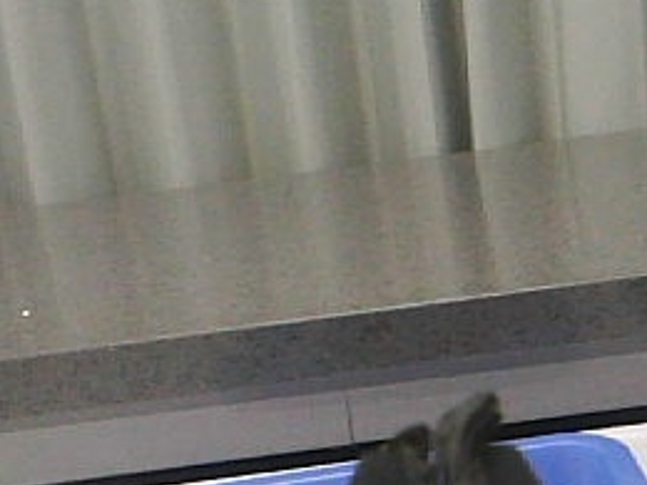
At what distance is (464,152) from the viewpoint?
1.297 m

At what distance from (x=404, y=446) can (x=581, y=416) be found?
2.179ft

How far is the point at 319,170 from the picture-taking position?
4.345 feet

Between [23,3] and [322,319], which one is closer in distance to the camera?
[322,319]

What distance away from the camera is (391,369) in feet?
2.489

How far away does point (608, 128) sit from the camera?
128.0 centimetres

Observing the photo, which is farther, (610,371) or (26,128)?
(26,128)

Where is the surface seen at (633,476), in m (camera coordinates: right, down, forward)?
(0.156, 0.118, 0.606)

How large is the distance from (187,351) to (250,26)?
2.069 feet

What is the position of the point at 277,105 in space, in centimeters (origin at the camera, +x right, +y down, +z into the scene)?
(-4.9, -14.8, 132.8)

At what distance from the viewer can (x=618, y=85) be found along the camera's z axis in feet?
4.186

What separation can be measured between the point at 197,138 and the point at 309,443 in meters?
0.623

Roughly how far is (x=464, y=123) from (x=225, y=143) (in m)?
0.264

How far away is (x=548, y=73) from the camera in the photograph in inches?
50.79

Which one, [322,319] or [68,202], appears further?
[68,202]

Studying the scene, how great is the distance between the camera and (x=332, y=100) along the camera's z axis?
1.325 metres

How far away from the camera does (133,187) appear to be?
1.385 meters

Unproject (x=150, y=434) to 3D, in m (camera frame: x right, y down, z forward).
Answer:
(-0.108, 0.120, 0.781)

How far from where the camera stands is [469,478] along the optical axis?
0.358 ft

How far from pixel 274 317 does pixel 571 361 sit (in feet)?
0.615

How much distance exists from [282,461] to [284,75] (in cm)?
61.8
